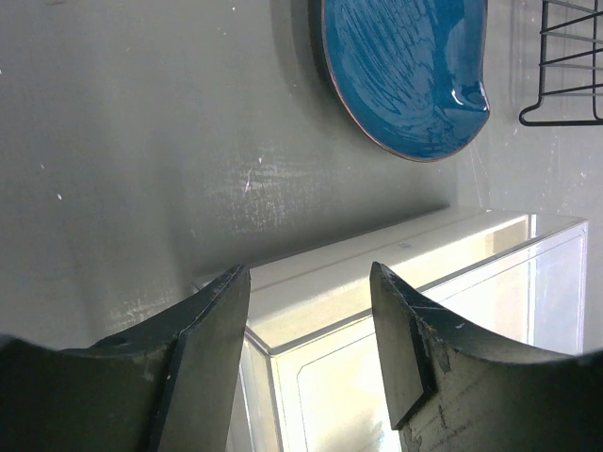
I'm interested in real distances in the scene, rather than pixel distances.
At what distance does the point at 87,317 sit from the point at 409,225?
217 mm

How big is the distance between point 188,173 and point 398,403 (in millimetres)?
154

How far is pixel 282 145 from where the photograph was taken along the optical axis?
228 mm

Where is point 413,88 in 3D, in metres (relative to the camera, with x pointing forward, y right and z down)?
(0.263, 0.077, -0.099)

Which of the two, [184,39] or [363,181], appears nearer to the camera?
[184,39]

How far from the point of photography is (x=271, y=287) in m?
0.197

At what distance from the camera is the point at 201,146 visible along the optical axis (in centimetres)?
20.2

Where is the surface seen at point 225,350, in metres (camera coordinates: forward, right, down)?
(0.109, -0.024, 0.037)

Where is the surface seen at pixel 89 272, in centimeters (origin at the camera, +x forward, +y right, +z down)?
(18.1, -10.8, 2.3)

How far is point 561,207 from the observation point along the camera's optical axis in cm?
42.8

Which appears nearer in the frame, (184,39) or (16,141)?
(16,141)

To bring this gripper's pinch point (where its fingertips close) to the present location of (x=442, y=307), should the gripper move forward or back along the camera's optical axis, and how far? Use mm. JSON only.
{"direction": "back", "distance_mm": 51}

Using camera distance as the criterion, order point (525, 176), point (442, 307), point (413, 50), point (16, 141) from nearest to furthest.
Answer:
point (442, 307), point (16, 141), point (413, 50), point (525, 176)

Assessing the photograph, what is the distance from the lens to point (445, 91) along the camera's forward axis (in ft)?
0.892

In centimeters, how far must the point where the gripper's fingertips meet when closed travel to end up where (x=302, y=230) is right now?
9.6

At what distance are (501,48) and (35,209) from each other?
0.375 m

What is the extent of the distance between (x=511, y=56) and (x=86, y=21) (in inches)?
13.58

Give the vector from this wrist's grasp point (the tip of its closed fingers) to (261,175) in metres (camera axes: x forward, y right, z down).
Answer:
(0.074, -0.028, -0.050)

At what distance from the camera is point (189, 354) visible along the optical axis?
0.257ft

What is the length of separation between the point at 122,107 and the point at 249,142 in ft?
0.225

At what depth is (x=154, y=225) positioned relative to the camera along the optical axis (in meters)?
0.195

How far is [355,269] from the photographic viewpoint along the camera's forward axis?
0.691ft

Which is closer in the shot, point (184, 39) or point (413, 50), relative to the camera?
point (184, 39)

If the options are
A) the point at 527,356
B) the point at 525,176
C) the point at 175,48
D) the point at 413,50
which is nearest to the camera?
the point at 527,356

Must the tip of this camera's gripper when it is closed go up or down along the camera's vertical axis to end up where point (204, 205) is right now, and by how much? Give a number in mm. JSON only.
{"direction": "up", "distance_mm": 31}

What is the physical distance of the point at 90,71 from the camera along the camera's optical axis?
171 mm

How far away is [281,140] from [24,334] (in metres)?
0.166
